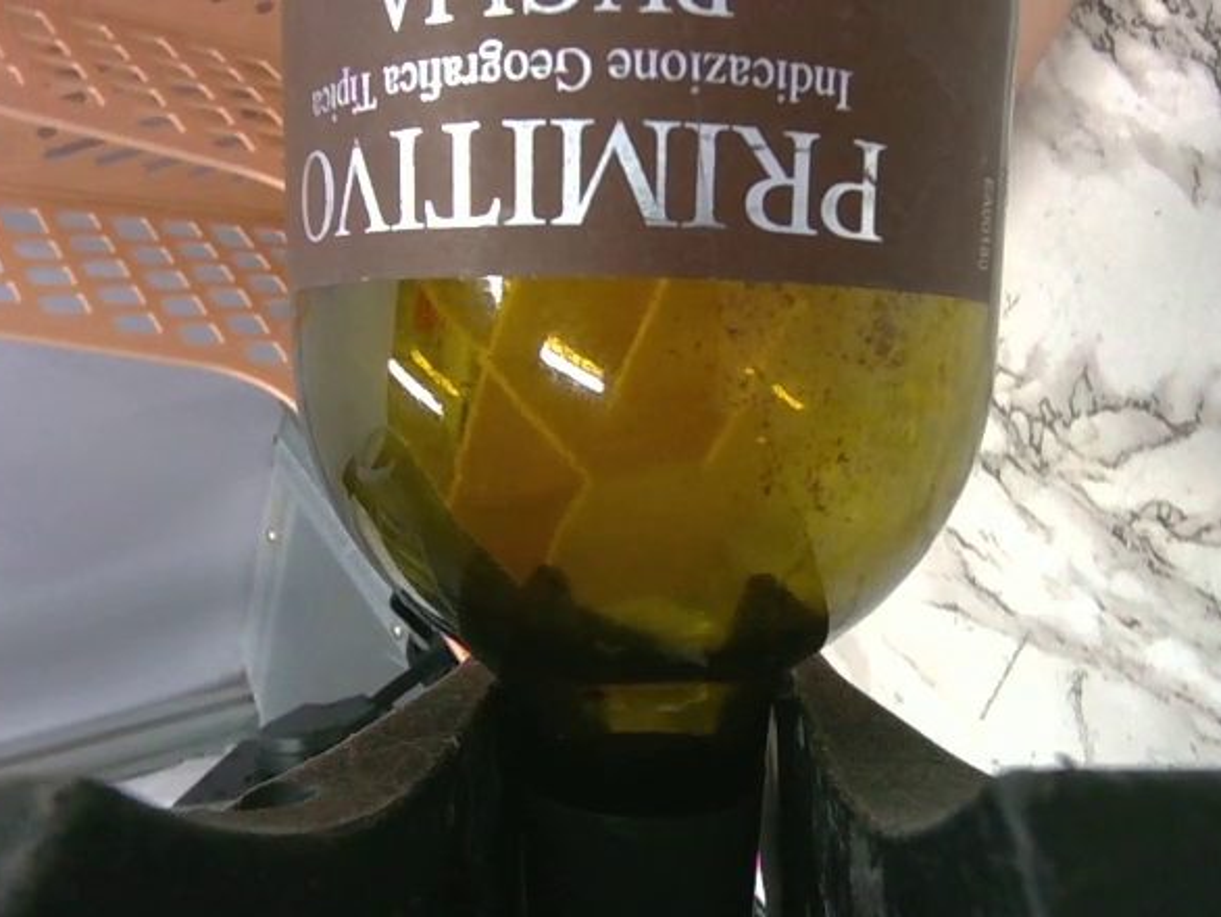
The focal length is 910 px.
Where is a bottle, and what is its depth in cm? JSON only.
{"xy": [646, 199], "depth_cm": 7.9}
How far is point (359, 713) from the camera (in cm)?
33.9
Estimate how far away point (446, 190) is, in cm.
8.1
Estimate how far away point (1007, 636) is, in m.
0.253
